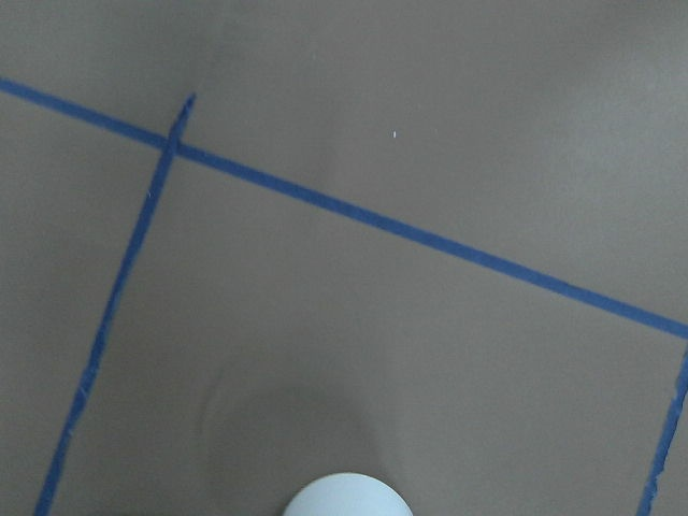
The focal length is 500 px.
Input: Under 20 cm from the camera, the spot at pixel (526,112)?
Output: No.
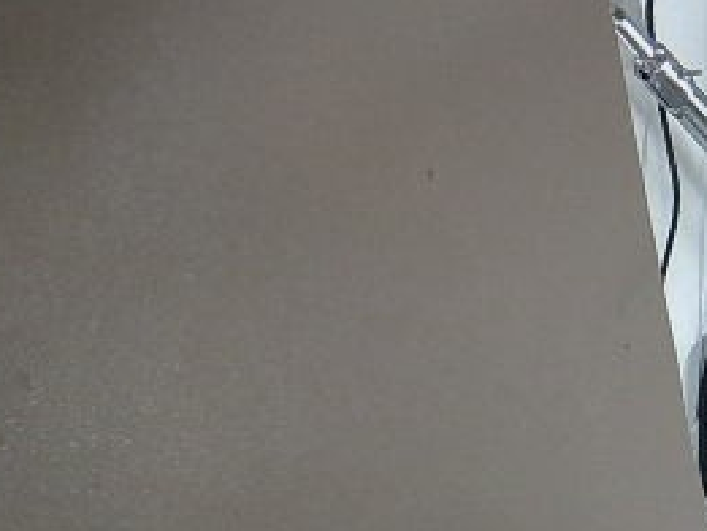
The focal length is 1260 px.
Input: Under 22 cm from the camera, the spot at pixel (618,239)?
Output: No.
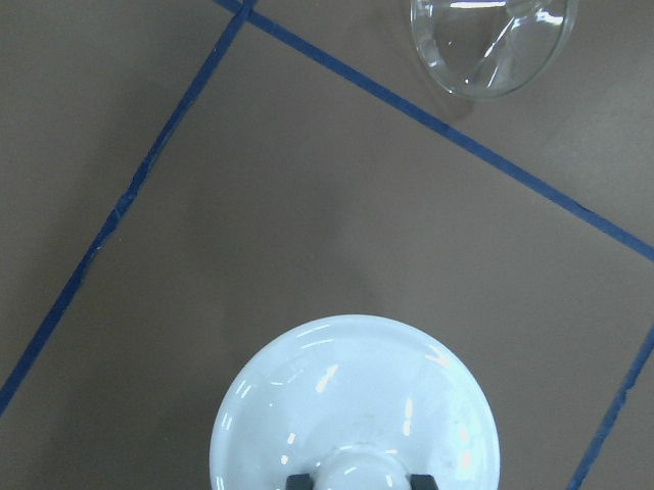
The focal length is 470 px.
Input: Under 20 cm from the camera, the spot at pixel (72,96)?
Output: No.
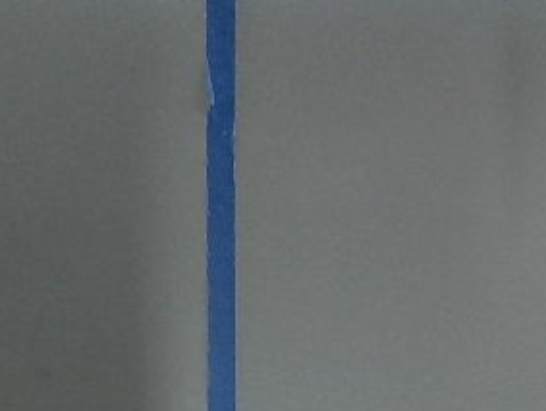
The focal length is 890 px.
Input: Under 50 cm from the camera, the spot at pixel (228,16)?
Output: Yes.
